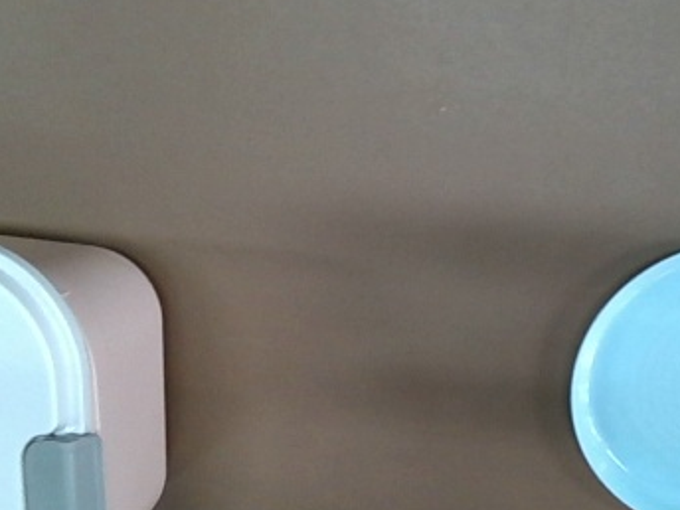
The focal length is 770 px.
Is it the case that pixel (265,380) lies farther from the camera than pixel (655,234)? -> yes
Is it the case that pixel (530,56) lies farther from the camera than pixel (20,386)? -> yes
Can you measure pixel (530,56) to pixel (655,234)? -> Somewhere around 0.124 m.
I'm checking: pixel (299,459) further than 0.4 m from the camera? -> yes
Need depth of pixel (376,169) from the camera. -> Close to 0.467 m.
